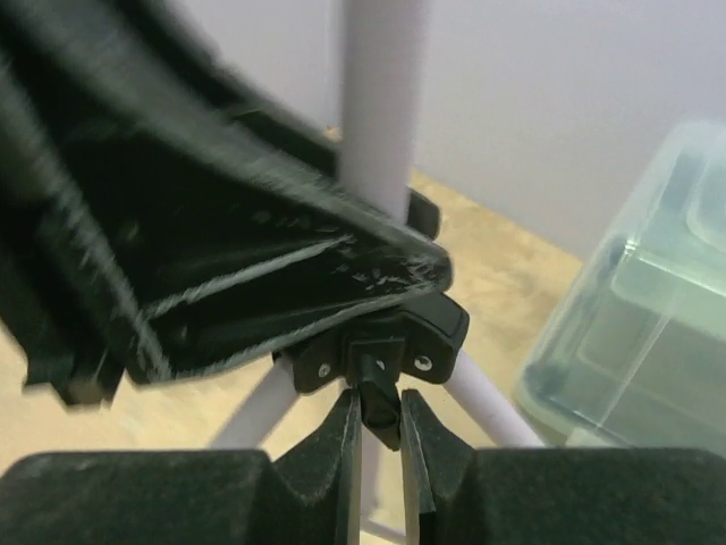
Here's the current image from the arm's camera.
Operator: Report the point-to-point distance between the spot at (697,319) and the spot at (395,330). Measure in millimetres. Roughly is fine. Reply in plain English.
Robot: Somewhere around 133 millimeters.
Operator: At what distance from the camera does the spot at (219,92) appear? Measure in millimetres. Roughly is fine. Reply in plain English.
Robot: Roughly 130 millimeters from the viewpoint.
Operator: camera to the spot at (268,186) distance pls
Measure in millimetres. Roughly is fine. Reply in plain English.
Robot: The spot at (268,186) sits about 110 millimeters away.
